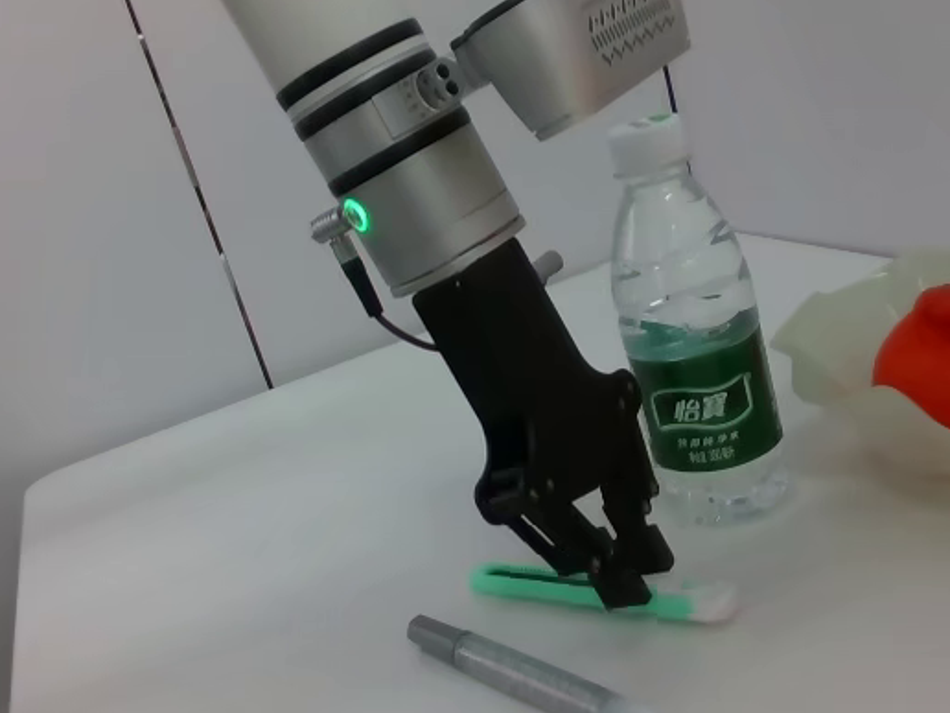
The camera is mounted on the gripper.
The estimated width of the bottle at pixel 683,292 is 0.058 m.
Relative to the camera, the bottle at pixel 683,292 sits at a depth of 0.458 m.
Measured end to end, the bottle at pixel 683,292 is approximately 0.180 m.
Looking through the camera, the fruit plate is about 0.549 m away.
